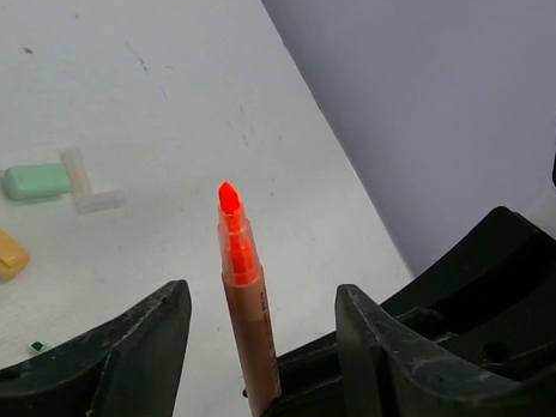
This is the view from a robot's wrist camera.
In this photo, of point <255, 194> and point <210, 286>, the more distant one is point <255, 194>.
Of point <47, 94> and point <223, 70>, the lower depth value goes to point <47, 94>.
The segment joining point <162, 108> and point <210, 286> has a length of 0.19 metres.
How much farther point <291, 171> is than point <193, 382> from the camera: 0.21 metres.
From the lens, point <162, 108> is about 0.47 metres away.
